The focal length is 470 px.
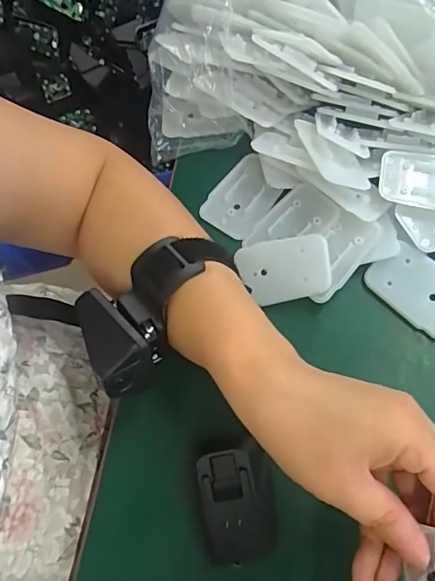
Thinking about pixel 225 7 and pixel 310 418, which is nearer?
pixel 310 418

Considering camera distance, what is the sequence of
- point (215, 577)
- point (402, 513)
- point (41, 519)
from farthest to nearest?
point (41, 519) → point (215, 577) → point (402, 513)

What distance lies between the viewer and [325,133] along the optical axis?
1.022ft

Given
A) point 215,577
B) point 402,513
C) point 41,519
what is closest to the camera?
point 402,513

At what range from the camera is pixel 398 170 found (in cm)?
31.2

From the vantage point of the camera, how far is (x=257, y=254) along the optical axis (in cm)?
33.1

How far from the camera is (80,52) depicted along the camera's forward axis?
1.902 ft

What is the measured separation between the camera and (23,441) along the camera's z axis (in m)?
0.328

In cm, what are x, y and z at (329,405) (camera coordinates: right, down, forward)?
(5.1, 5.1, 20.4)

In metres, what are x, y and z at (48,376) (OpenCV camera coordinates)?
(-0.119, 0.061, 0.365)

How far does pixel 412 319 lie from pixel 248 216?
0.141 metres

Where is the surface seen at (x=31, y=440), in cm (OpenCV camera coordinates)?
(-11.7, 9.6, 33.0)

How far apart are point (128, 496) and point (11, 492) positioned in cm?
7.0

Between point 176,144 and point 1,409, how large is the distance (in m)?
0.230

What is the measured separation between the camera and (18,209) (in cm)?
30.4

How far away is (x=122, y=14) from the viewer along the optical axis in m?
0.592

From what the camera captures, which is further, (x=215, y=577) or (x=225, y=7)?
(x=225, y=7)

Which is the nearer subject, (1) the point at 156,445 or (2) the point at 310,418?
(2) the point at 310,418

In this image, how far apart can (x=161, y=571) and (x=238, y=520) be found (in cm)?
6.7

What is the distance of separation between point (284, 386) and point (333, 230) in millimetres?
147

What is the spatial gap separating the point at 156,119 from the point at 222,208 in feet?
0.305

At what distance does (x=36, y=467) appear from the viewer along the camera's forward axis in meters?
0.326

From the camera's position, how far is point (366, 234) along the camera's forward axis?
1.011ft
